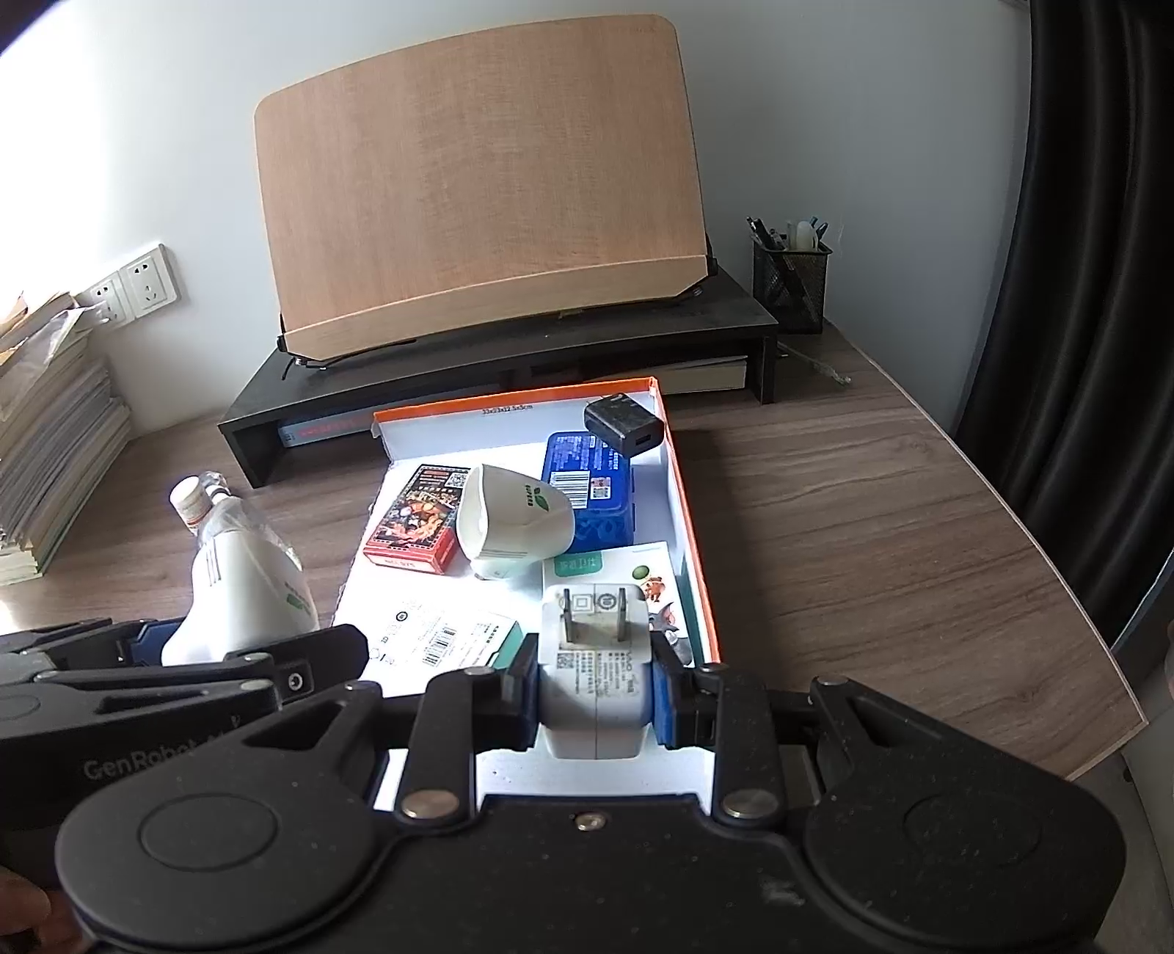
> Using pixel coordinates with the origin at the top-left corner, does the red card deck at (412, 525) have a larger x value than the black charger at (624, 426)?
no
> In a frame centered on the red card deck at (412, 525) with image x pointing right, is the x coordinate of the white two-prong charger at (595, 661) positive or negative?
positive
